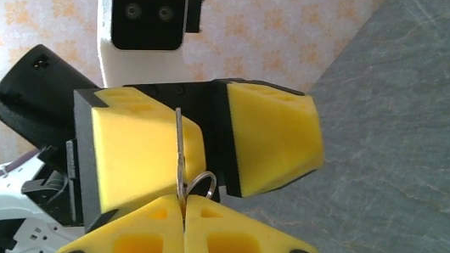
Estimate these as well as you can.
The straight-line distance between the gripper tips and the key near (178, 146) is 0.02 m.
